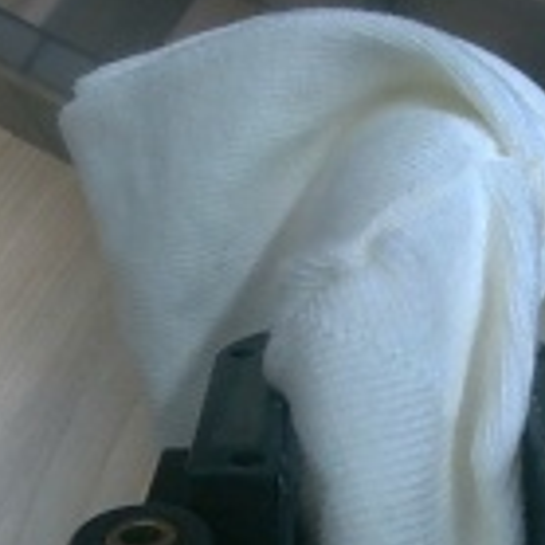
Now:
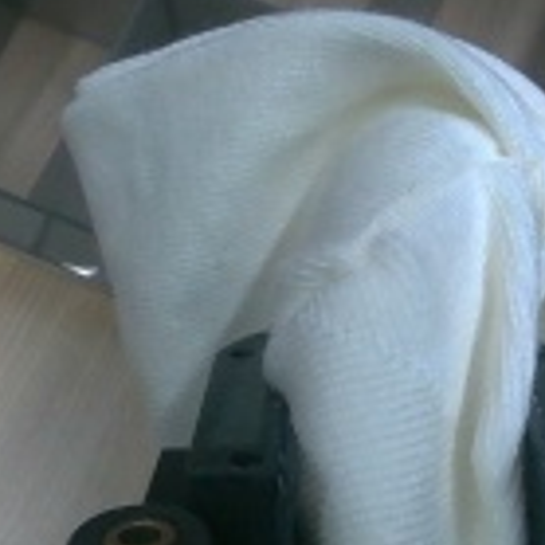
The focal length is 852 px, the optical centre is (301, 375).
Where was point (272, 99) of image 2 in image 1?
moved
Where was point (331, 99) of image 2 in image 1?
moved
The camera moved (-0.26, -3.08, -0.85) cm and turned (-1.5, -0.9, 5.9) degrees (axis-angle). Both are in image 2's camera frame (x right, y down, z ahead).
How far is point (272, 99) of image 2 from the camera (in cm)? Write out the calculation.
In image 1: it moved, so can't triangulate
Depth by eye ≈ 10.0 cm
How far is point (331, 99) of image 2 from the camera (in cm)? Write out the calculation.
In image 1: it moved, so can't triangulate
Depth by eye ≈ 9.9 cm
